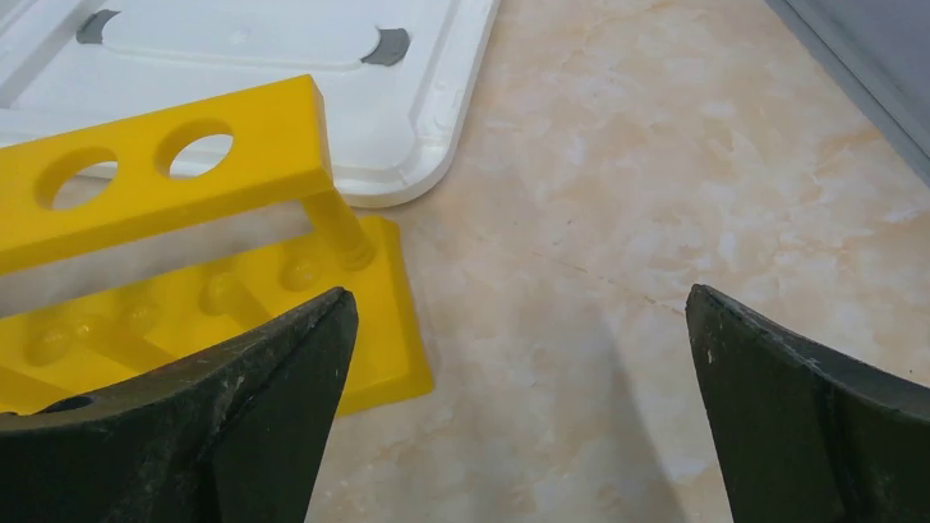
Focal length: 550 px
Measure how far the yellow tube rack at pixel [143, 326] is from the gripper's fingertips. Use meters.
The yellow tube rack at pixel [143, 326] is 0.162 m away.
